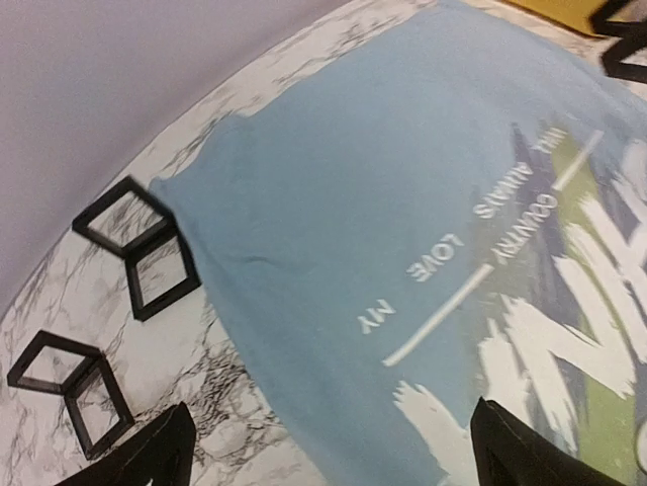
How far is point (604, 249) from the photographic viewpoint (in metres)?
0.195

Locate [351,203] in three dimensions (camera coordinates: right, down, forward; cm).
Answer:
(1.7, -3.6, 26.0)

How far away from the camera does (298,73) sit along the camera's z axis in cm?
35.6

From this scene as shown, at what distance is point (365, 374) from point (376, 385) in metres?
0.010

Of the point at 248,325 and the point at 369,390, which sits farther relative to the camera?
the point at 248,325

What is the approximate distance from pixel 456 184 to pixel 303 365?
0.172 metres

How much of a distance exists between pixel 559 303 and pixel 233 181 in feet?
0.923

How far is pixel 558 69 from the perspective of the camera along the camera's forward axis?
0.277 metres

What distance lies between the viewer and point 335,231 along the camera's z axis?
252 millimetres

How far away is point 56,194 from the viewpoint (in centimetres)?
33.5

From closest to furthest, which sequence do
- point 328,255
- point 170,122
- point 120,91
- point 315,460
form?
point 315,460
point 328,255
point 120,91
point 170,122

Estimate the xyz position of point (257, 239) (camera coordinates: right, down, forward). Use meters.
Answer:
(-0.057, -0.008, 0.264)

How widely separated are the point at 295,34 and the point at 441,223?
348mm

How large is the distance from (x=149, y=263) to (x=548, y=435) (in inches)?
13.44

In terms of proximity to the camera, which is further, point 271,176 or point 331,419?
point 271,176

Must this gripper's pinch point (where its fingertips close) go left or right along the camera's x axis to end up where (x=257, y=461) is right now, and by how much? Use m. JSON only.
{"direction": "left", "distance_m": 0.049}

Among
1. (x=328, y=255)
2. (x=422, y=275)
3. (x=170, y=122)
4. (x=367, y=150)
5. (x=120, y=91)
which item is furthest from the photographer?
(x=170, y=122)

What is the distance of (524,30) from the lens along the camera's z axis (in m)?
0.317

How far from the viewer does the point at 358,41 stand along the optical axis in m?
0.362

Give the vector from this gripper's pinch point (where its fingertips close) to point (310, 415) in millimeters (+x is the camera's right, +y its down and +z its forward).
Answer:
(-13, 51, 105)

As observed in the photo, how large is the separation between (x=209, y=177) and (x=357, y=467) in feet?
0.894

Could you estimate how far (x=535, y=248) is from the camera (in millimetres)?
210

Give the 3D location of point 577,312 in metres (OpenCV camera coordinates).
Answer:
(0.166, 0.042, 0.184)

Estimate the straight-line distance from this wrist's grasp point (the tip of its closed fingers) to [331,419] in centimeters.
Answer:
11.4

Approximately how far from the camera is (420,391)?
190mm

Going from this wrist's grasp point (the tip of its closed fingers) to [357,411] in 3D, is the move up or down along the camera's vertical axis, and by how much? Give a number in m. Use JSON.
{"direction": "down", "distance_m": 0.046}
